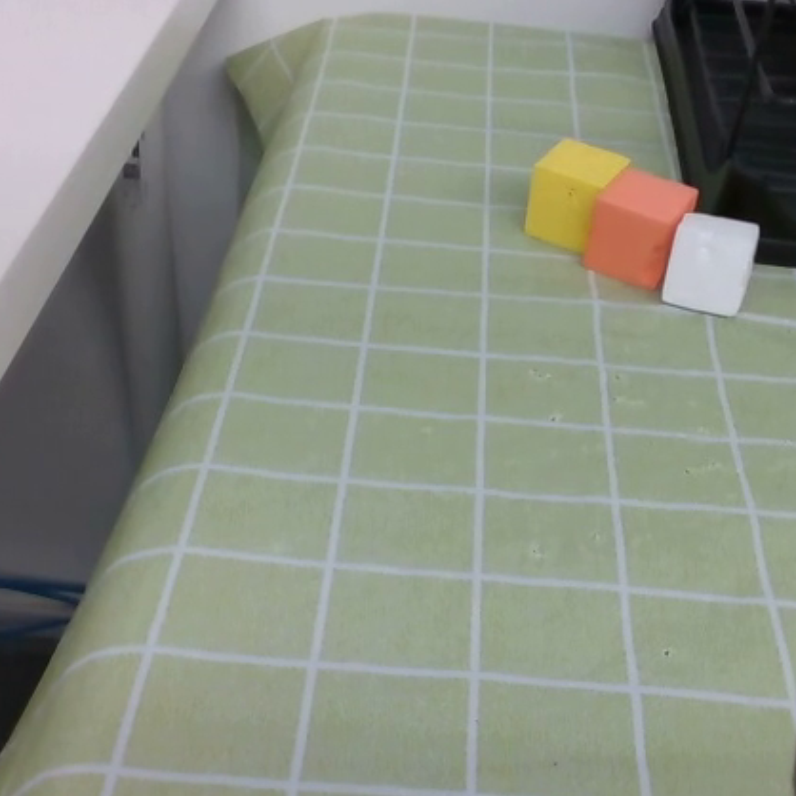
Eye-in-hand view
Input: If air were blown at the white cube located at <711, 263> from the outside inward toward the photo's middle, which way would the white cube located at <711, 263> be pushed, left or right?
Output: left
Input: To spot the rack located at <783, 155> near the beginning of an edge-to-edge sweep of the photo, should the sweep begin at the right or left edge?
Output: right
